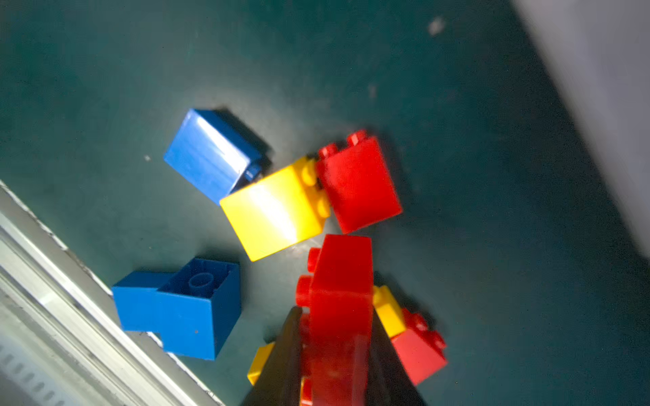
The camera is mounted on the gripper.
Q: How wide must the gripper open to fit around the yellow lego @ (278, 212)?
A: about 3.2 cm
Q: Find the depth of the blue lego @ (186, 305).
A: about 12.0 cm
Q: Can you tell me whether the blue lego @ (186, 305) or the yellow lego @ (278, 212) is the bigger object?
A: the blue lego
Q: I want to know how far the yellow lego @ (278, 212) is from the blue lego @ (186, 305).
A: about 7.2 cm
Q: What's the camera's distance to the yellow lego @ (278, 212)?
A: about 10.5 cm
